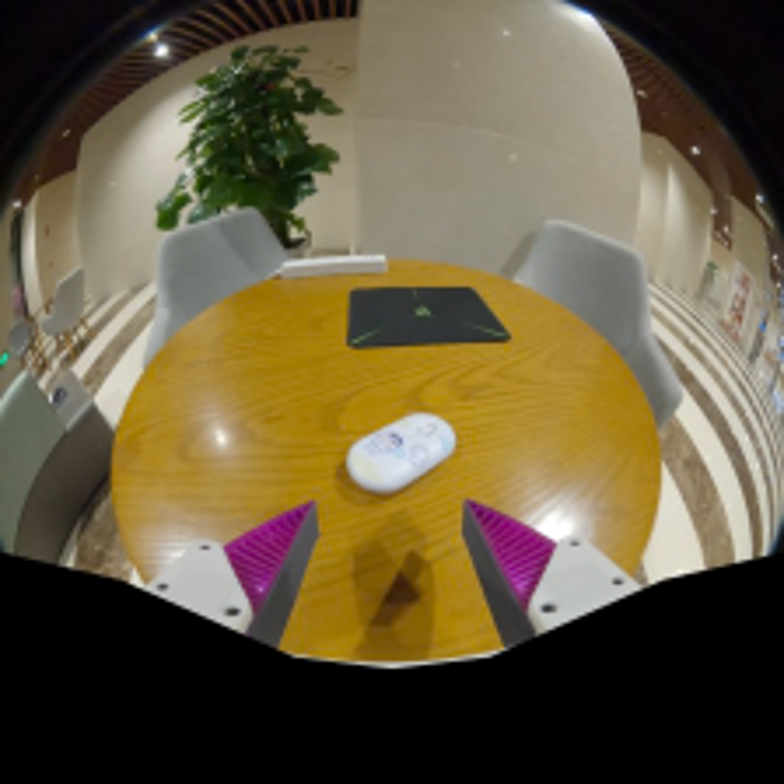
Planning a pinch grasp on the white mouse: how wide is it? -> approximately 4.8cm
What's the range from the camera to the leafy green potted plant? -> approximately 106.8cm
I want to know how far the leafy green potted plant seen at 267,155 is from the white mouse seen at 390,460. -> approximately 158.8cm
